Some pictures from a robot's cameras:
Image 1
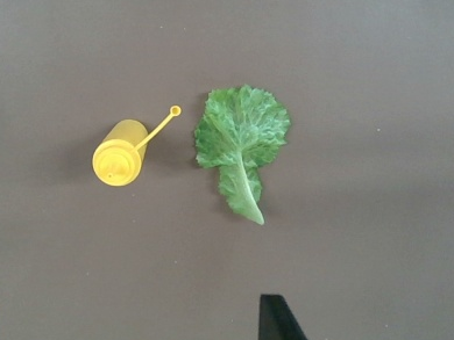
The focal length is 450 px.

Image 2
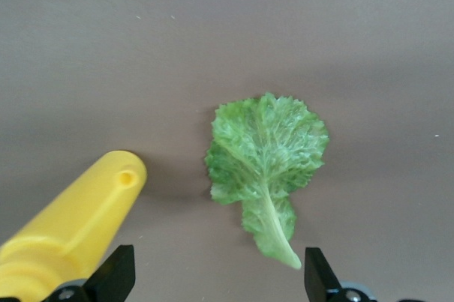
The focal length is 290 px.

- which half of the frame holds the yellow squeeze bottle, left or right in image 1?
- left
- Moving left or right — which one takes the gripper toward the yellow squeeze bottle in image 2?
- left
